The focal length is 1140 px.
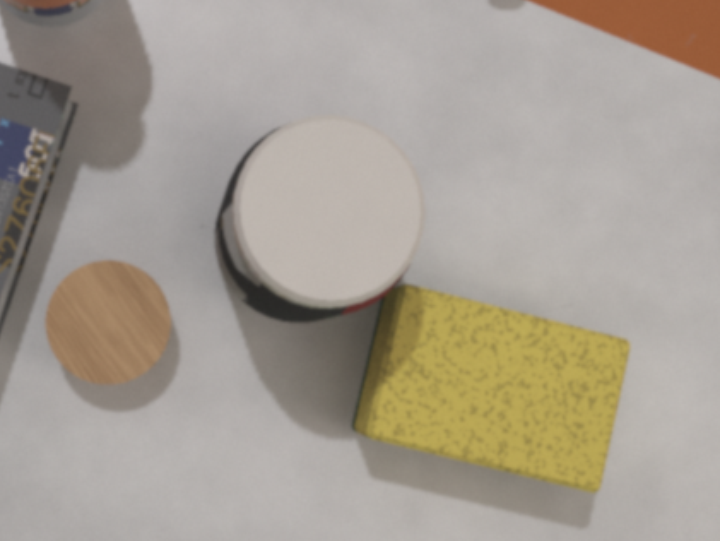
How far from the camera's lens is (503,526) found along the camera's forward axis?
0.464m

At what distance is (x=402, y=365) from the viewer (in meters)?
0.424

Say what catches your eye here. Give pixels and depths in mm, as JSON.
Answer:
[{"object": "sponge", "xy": [491, 387], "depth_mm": 429}, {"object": "jar", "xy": [318, 219], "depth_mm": 362}, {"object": "cylinder", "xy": [108, 322], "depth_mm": 422}]

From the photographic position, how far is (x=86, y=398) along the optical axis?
0.440 metres

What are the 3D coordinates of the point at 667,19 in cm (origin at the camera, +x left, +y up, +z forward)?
(-13.0, 10.6, 49.5)

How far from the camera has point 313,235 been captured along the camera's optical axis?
36.1cm

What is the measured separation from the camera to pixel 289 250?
360 mm

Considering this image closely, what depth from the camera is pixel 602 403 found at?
17.15 inches

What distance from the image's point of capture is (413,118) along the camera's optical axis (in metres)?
0.470

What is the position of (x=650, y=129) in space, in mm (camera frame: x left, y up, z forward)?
(-121, 59, 487)

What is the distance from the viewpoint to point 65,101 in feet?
1.367
